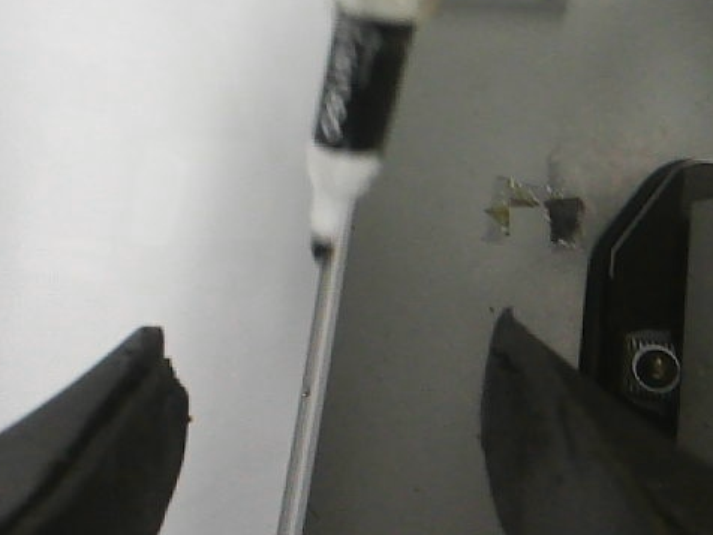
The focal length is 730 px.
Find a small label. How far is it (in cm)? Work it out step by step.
Position in the image: (367, 56)
Edges: (350, 148), (375, 22)
Apparent size = sqrt((375 - 350)^2 + (148 - 22)^2) = 128 px
Real size ≈ 2.3 cm
Distance from the camera = focal length * real size / apparent size = 730 * 2.3 / 128 = 13.1 cm
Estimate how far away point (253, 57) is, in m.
0.387
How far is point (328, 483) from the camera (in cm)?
106.0
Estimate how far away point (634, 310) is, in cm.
89.5
